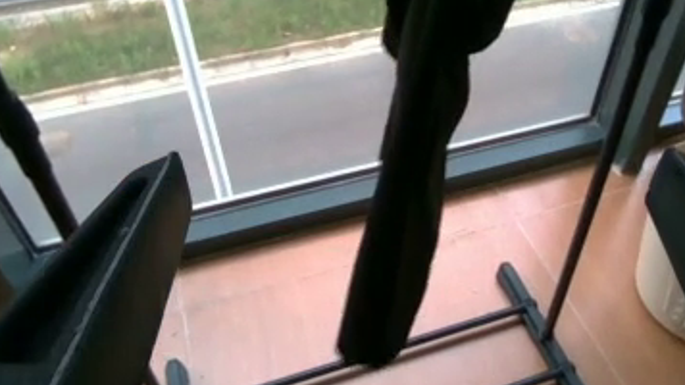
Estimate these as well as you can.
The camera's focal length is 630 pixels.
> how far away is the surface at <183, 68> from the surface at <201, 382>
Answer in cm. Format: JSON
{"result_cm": 64}
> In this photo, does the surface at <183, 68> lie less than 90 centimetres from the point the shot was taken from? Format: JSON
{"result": false}
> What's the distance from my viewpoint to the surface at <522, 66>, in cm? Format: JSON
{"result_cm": 153}
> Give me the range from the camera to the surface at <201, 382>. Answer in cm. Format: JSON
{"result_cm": 130}
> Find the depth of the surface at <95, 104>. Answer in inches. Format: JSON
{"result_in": 48}
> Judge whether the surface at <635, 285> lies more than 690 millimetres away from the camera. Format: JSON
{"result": true}
